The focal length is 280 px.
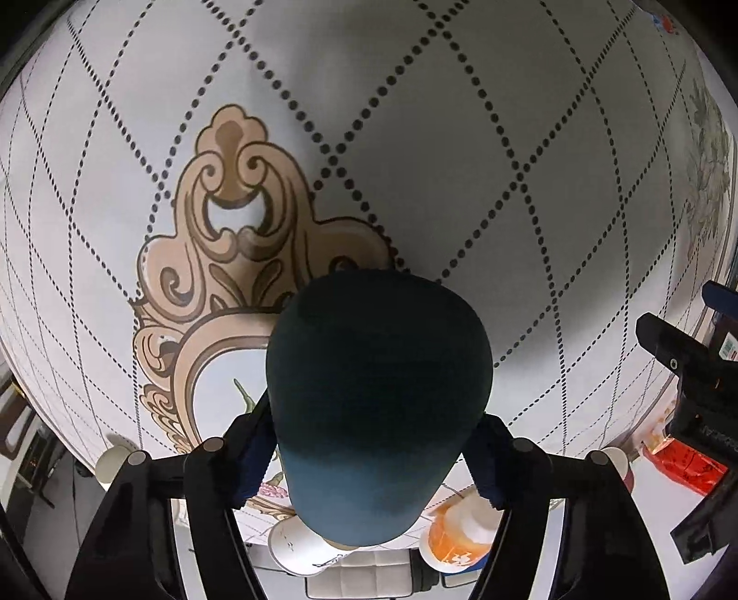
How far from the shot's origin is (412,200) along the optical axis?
11.8 centimetres

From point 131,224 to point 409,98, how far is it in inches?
6.07

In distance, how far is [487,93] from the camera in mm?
88

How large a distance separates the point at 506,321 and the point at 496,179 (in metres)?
0.083

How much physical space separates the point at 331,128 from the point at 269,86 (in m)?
0.035

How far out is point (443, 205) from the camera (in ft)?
0.391

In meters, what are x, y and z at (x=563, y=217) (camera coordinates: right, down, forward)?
(0.106, -0.052, 0.120)

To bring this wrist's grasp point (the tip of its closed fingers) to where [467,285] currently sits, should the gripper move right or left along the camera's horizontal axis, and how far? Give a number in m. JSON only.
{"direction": "right", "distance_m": 0.051}

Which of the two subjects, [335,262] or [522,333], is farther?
[522,333]

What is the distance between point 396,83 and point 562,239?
0.384ft

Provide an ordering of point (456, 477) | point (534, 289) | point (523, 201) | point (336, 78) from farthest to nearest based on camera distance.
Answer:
point (456, 477) → point (534, 289) → point (523, 201) → point (336, 78)

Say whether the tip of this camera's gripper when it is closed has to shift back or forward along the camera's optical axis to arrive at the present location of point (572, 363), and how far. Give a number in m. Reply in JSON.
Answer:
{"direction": "forward", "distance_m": 0.050}

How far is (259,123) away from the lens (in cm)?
9.4

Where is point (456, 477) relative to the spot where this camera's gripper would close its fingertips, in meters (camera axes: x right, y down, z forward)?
(0.098, 0.143, 0.136)

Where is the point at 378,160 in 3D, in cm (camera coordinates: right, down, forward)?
(0.5, -6.5, 10.8)

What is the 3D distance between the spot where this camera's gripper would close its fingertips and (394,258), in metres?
0.064

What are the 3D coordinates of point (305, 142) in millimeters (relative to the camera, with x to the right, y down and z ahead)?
(-26, -71, 101)

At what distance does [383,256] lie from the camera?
0.131 metres

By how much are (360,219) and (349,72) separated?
67mm

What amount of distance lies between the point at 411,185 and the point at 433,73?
5.4 cm

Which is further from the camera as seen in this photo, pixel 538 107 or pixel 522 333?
pixel 522 333

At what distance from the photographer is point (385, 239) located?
0.417ft

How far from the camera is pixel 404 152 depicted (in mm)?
106

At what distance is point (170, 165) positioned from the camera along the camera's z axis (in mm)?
99

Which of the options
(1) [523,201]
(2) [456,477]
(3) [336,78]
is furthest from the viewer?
(2) [456,477]

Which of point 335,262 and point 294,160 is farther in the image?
point 335,262

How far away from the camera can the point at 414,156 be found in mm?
107
